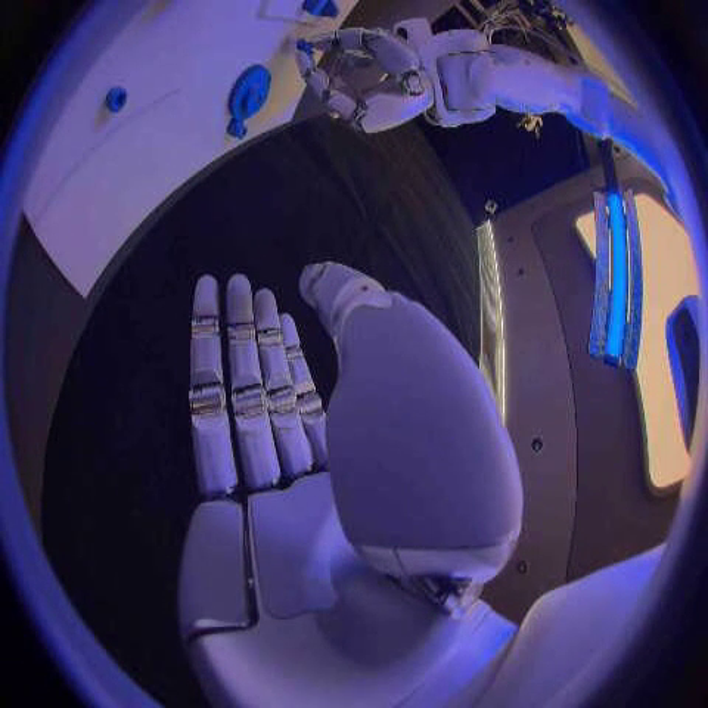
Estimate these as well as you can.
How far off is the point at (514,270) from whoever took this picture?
roughly 1640 mm

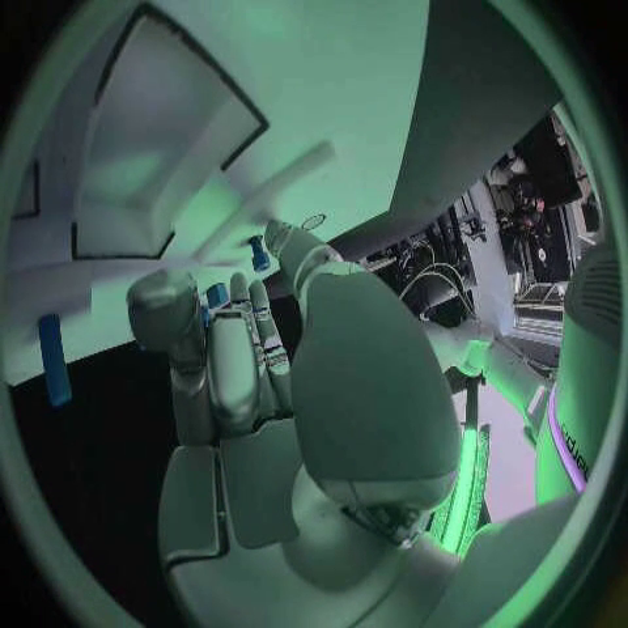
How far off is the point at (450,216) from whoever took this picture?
roughly 438 mm

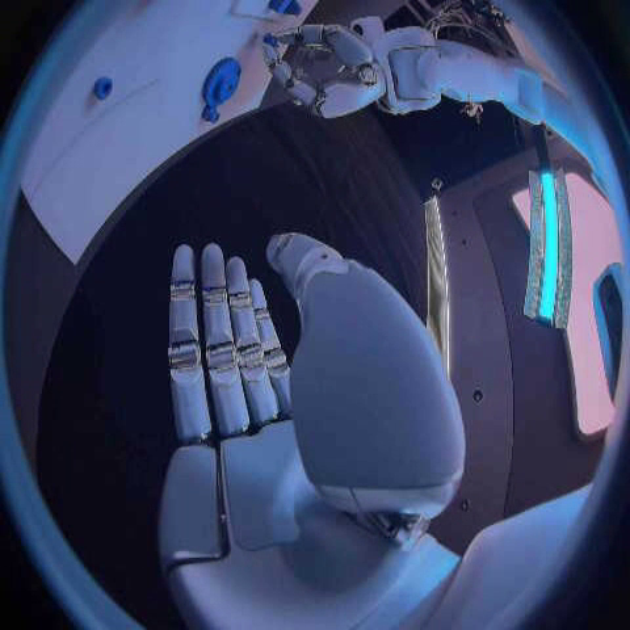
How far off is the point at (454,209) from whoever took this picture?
roughly 1747 mm

